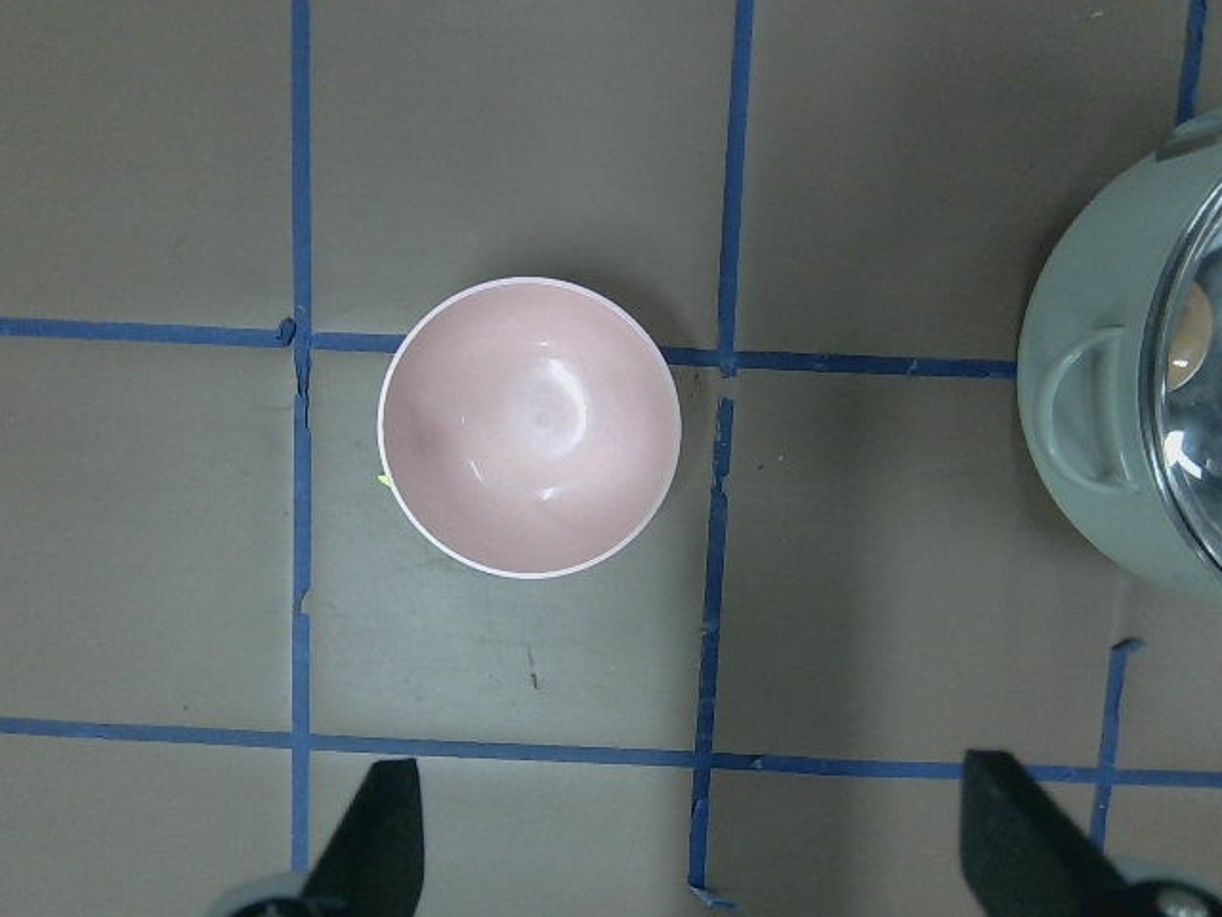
Toward which side of the frame must the pink bowl at <527, 409> be moved to get to the lid? Say left or right. right
The pink bowl at <527, 409> narrower than 10 in? Yes
